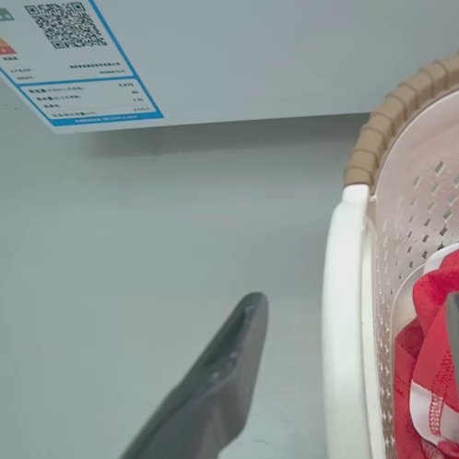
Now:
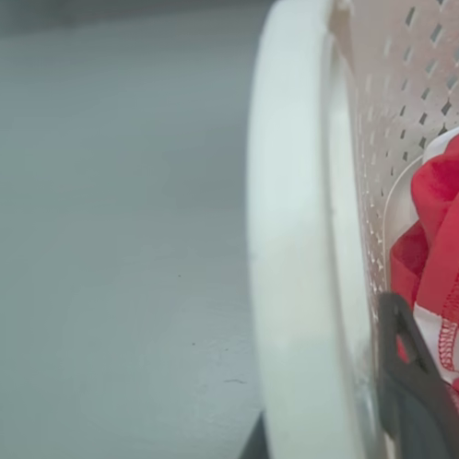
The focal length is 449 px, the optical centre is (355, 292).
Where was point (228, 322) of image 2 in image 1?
[263, 393]
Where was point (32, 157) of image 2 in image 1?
[120, 252]
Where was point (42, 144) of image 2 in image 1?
[129, 243]
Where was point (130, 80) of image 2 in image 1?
[202, 198]
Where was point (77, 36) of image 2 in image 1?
[165, 164]
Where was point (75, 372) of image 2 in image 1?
[133, 428]
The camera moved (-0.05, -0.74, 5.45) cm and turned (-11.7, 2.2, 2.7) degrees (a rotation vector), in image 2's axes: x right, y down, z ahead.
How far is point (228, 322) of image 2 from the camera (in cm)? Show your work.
Match in image 1: (263, 393)
Lens distortion: small
Without the rotation = (263, 393) rotated by (11.7, -2.2, -2.7) degrees = (250, 305)
Shift in x = 250 - 228 = 22 px
Pixels from centre = 250 - 355 = -105 px
Depth = (focal length * move right - pixels from centre * move ahead) / shift = (449 * (-0.05) - (-105) * 5.45) / 22 = (-22.45 - (-572.25)) / 22 = 549.8 / 22 = 25.0 cm
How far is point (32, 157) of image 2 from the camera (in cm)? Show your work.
Match in image 1: (120, 252)
Lens distortion: too large to triangulate
Depth ≈ 24.7 cm
